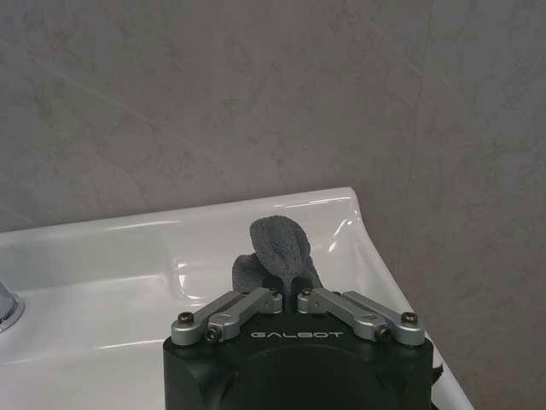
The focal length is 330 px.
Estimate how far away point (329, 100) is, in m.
0.351
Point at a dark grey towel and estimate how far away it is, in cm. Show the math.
Position in the image: (281, 245)
Endpoints: (233, 268), (309, 247)
Size in pixels = √((309 - 233)² + (268 - 247)²) = 79 px
Physical size ≈ 4.9 cm
Depth = focal length · physical size / size in pixels = 330 · 4.9 / 79 = 20.5 cm
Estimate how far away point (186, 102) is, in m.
0.333
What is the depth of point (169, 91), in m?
0.326
